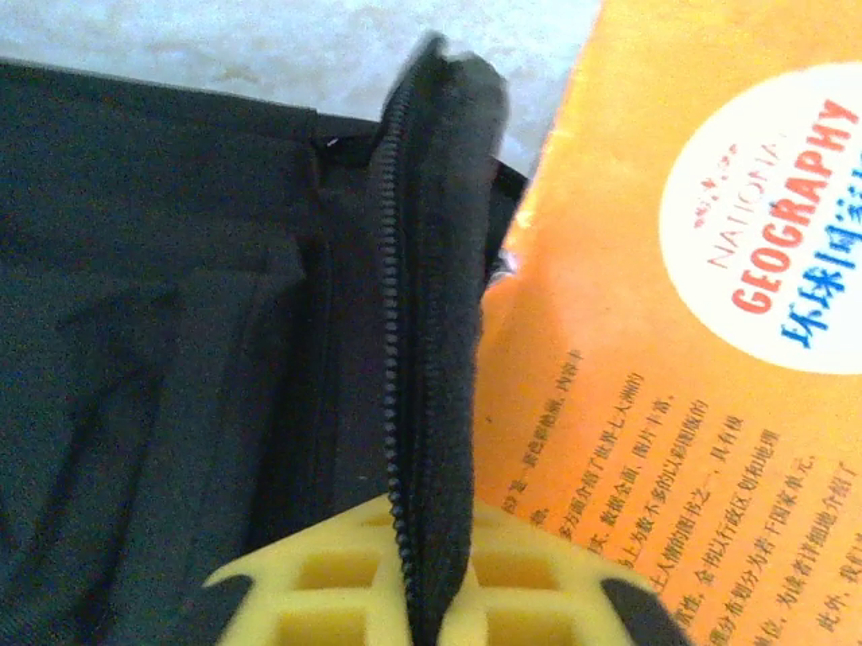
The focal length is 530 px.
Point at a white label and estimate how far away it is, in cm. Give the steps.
Position in the image: (761, 202)
Endpoints: (760, 85), (760, 358)
Span in the image = 358 - 85 = 273 px
Actual span: about 4.8 cm
Distance = focal length * actual span / span in the image = 530 * 4.8 / 273 = 9.3 cm
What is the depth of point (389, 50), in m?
0.36
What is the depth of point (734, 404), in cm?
8.8
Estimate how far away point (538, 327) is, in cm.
9.6
